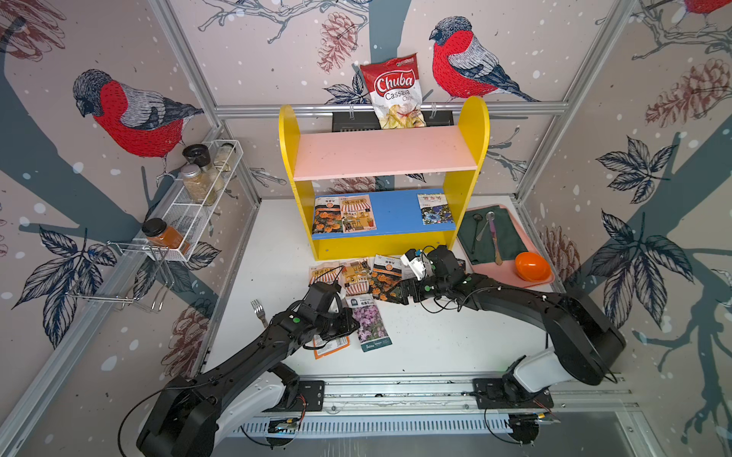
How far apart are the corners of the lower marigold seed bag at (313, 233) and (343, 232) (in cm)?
10.1
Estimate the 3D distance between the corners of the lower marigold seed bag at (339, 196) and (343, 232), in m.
0.161
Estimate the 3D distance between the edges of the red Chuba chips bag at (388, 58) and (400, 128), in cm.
21.0
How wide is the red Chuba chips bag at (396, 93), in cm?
16.6
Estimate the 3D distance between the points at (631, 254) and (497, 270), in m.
0.362
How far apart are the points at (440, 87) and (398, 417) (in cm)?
99.7
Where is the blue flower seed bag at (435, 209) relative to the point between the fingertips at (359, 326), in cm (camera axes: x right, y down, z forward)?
26.5, -35.2, 17.9
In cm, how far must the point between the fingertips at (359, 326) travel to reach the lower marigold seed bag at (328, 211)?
40.2
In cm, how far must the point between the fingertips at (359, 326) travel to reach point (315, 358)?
16.0
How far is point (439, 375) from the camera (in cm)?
80.0
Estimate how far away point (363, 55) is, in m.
0.853
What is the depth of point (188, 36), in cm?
79.3
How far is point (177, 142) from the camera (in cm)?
81.5
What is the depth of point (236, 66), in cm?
85.3
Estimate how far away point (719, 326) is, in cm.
55.5
